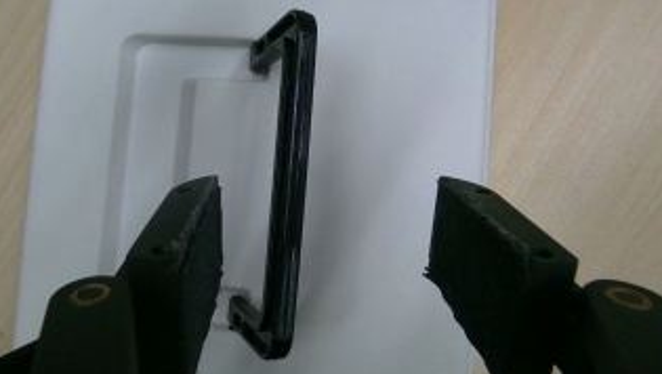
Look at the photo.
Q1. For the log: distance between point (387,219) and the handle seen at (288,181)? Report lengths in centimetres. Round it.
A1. Best guess: 6 cm.

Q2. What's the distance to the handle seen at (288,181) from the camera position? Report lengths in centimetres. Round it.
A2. That's 13 cm.

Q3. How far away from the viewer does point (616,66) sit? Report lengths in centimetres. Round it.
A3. Approximately 20 cm.

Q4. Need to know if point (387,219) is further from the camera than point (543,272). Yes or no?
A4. Yes

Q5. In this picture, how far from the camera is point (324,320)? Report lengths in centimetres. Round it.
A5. Its depth is about 17 cm.

